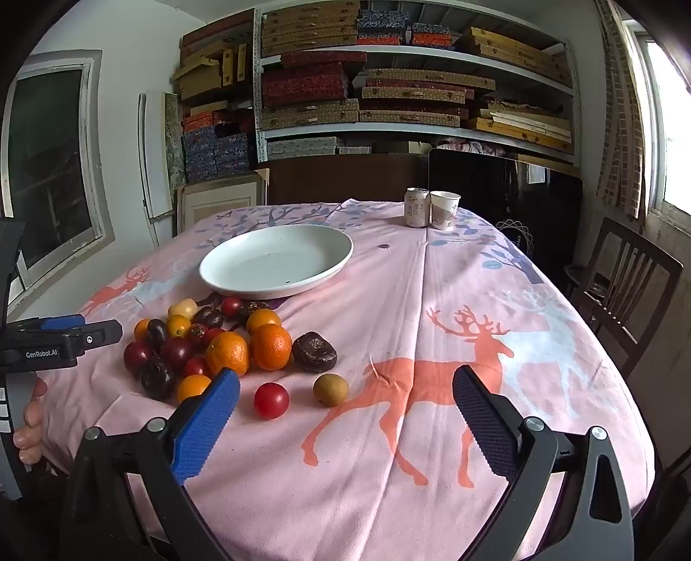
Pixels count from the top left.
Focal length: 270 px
Question: Compute the depth of the point at column 387, row 469 in camera coordinates. I need it in cm.
Answer: roughly 15.3 centimeters

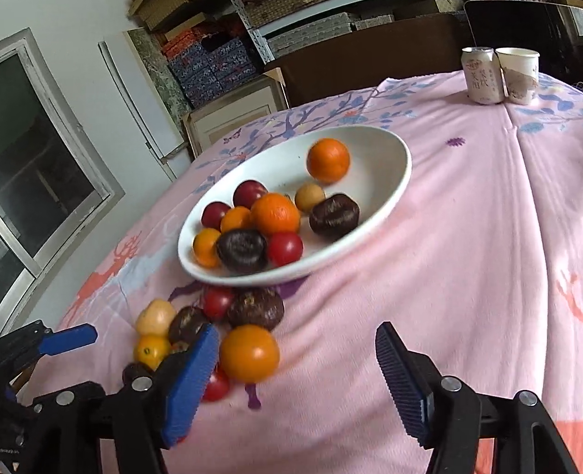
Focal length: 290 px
Question: Compute the depth of the point at column 312, row 381 in camera coordinates. I need it in cm.
Answer: roughly 15.6 centimeters

